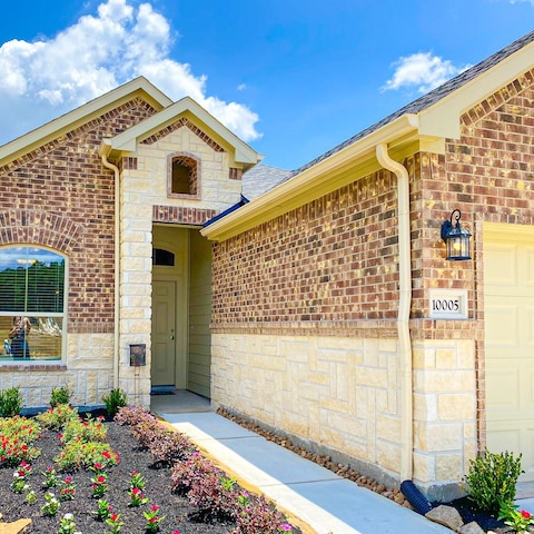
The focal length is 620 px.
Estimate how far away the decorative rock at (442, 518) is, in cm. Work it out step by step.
Edge pixels: (430, 509), (463, 524)
Physical size ≈ 29.6 cm
Apparent size = √((463 - 430)² + (524 - 509)²) = 36 px
Depth = focal length × physical size / apparent size = 620 × 29.6 / 36 = 509.8 cm
